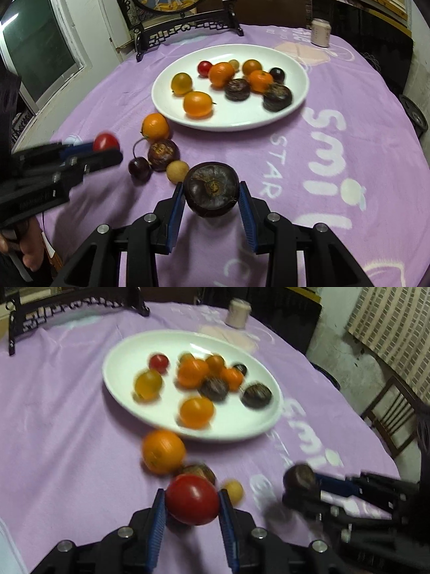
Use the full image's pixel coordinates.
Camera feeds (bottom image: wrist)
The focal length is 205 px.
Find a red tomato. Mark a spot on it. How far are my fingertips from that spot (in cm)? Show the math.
Where the fingertips would meet: at (190, 495), depth ≈ 13.1 cm
Red tomato: at (192, 499), depth ≈ 10.1 cm
Forward = object depth - fingertip depth = 10.1 - 13.1 = -3.0 cm
Right of the fingertips ≈ 0.1 cm
Down from the fingertips ≈ -0.6 cm
Distance = sqrt(forward^2 + right^2 + down^2) = sqrt((-3.0)^2 + 0.1^2 + (-0.6)^2) = 3.1 cm
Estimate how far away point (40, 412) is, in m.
0.204
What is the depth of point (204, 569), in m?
0.144
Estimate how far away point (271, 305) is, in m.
1.082
